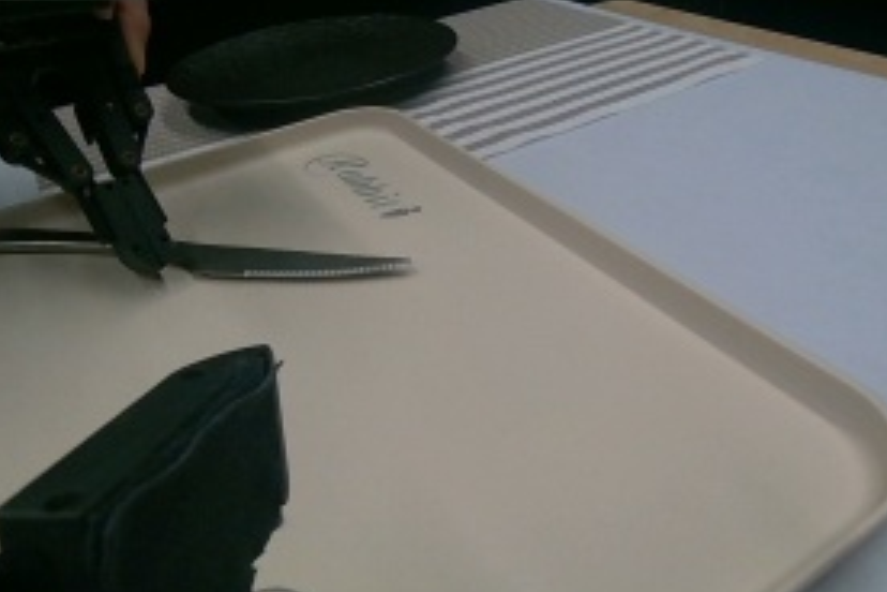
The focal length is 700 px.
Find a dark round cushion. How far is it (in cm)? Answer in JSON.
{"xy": [316, 53], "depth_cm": 55.0}
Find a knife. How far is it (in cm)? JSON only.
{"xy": [274, 265], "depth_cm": 30.7}
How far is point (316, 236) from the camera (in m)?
0.332
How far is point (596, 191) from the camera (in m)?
0.357
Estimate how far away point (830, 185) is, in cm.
34.6
